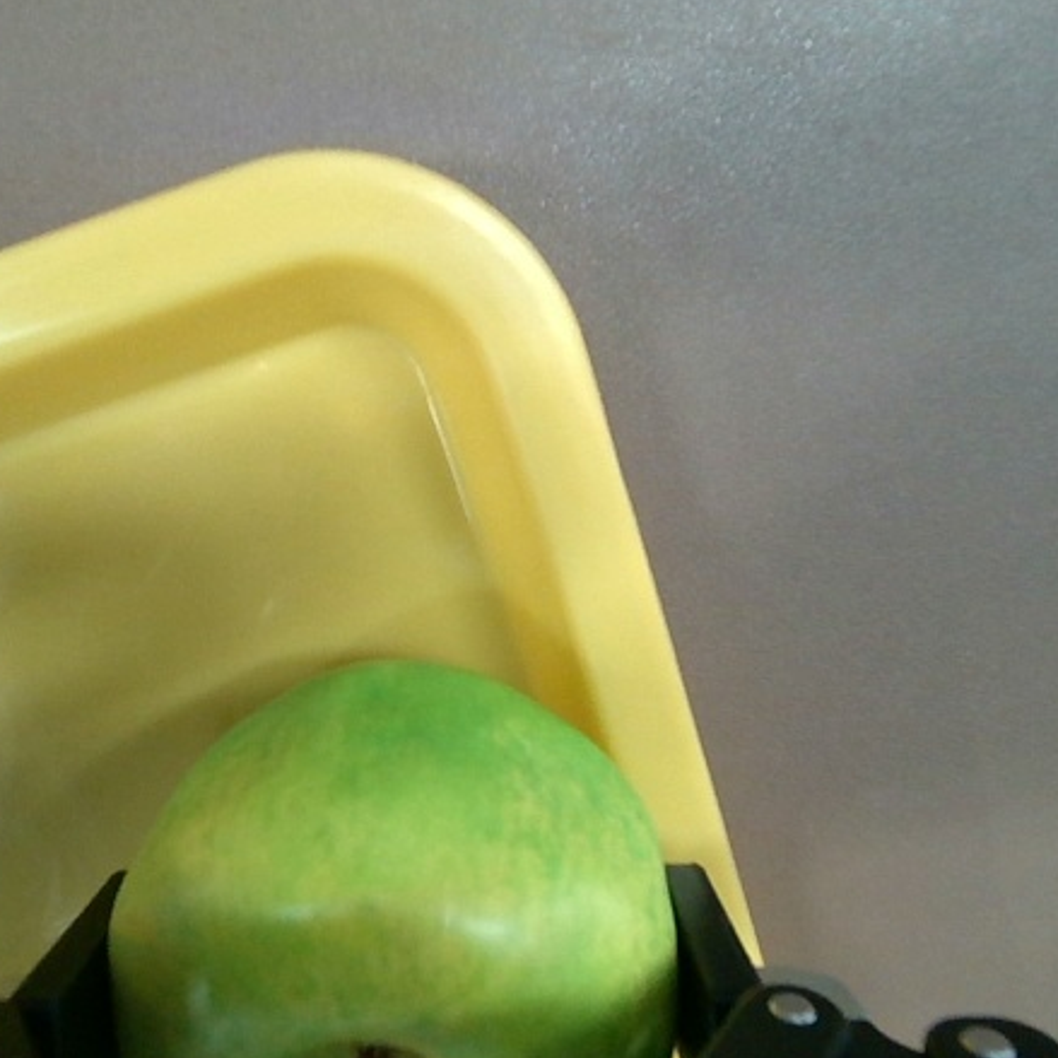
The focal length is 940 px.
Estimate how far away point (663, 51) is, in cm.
15.2
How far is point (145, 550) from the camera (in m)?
0.163
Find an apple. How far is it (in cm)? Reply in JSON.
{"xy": [394, 917], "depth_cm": 10.7}
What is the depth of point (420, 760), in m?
0.119
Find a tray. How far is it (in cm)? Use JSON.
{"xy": [254, 430], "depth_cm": 15.9}
